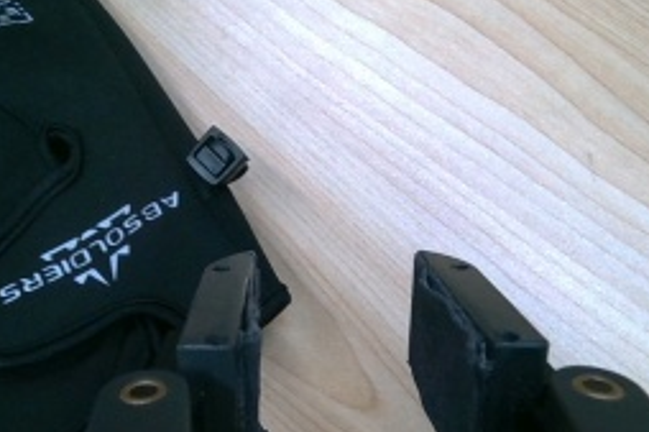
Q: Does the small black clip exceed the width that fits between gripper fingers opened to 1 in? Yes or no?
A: no
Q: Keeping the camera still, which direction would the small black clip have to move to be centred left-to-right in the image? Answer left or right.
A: right
